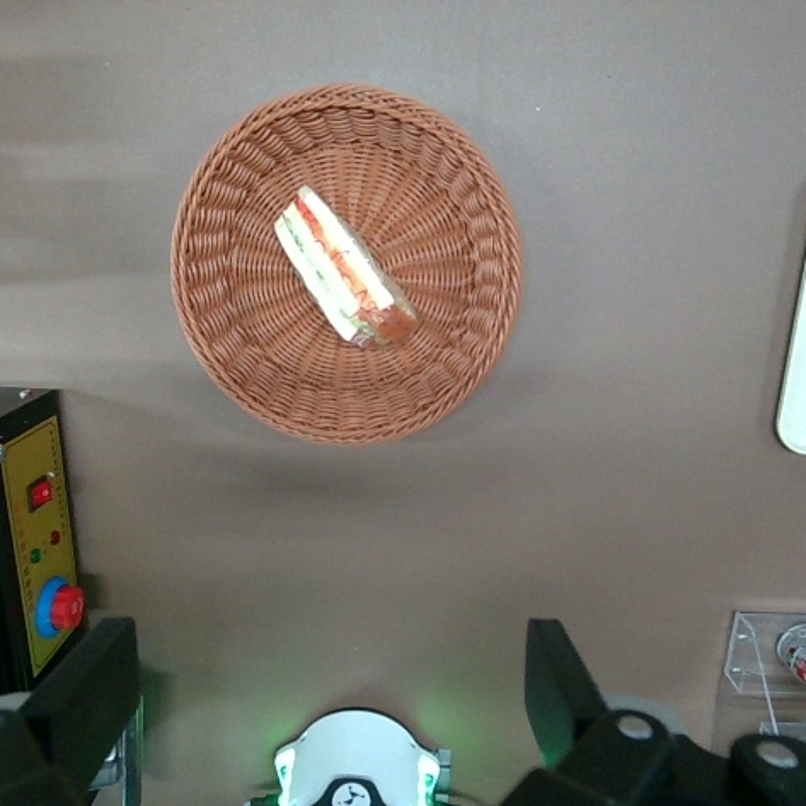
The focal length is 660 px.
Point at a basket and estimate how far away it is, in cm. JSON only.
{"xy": [384, 157], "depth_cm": 55.7}
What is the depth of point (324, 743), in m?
0.700
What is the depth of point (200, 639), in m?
0.724
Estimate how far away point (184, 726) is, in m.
0.760
